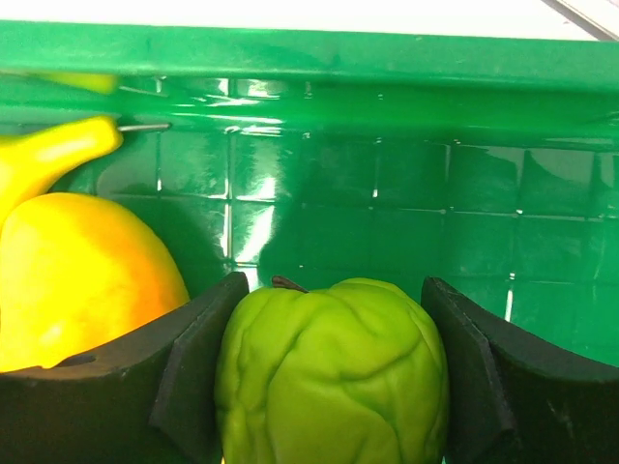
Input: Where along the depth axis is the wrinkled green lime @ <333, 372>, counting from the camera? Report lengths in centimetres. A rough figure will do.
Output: The range from the camera to the wrinkled green lime @ <333, 372> is 9 centimetres.
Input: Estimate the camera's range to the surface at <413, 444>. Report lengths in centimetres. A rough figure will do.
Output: The camera sees the surface at <413, 444> at a depth of 9 centimetres.
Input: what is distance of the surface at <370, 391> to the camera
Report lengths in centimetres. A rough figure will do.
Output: The camera is separated from the surface at <370, 391> by 9 centimetres.
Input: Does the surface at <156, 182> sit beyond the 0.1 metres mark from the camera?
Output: yep
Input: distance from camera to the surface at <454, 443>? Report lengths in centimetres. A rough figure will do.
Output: The z-distance from the camera to the surface at <454, 443> is 10 centimetres.
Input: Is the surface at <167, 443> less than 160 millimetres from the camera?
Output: yep
